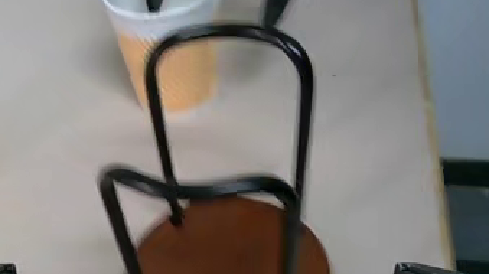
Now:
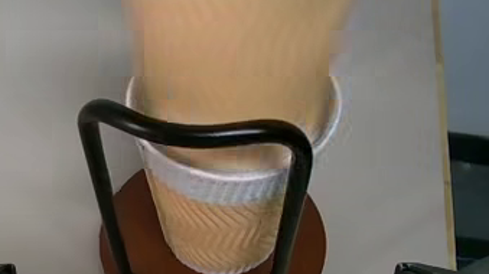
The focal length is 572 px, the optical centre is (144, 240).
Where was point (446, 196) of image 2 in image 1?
[443, 226]
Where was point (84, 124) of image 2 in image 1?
[101, 184]
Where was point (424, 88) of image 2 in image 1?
[416, 127]
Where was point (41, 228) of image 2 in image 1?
out of view
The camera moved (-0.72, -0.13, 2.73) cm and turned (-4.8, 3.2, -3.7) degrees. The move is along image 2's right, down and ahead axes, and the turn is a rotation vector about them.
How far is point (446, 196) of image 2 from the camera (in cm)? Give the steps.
In image 1: (443, 226)
Lens distortion: small
Without the rotation = (443, 226) rotated by (4.8, -3.2, 3.7) degrees = (406, 197)
Parallax in x = 406 - 446 = -40 px
Pixels from centre = 406 - 144 = 262 px
Depth = (focal length · move right - pixels from centre · move ahead) / parallax = (572 · (-0.72) - 262 · 2.73) / (-40) = (-411.84 - 715.26) / (-40) = -1127.1 / (-40) = 28.2 cm
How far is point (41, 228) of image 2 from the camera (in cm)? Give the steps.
In image 1: out of view, so can't triangulate
Depth ≈ 28.4 cm
